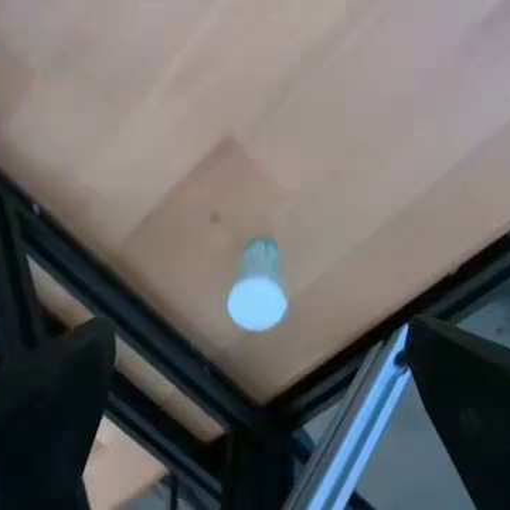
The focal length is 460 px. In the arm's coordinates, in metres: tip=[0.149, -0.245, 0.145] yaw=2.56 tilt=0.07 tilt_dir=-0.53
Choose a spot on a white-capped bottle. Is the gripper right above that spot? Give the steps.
White-capped bottle: pixel (255, 289)
Spot straight below the gripper: (253, 197)
Error right in the picture ≈ 0.001 m
Error up in the picture ≈ -0.028 m
Picture right, in the arm's axes = (cos(yaw), sin(yaw)) = (cos(2.56), sin(2.56)) = (-0.836, 0.549)
Picture up, in the arm's axes = (-sin(yaw), cos(yaw)) = (-0.549, -0.836)
Move = error right × picture right + error up × picture up = 0.001 × (-0.836, 0.549) + (-0.028) × (-0.549, -0.836) = (0.015, 0.024) m
Goal = tip + move = (0.149, -0.245) + (0.015, 0.024) = (0.164, -0.221) m
Distance to move = √(0.015² + 0.024²) = 0.028 m
Lined up (within 0.02 m)? 0.028 ≥ 0.02, so no
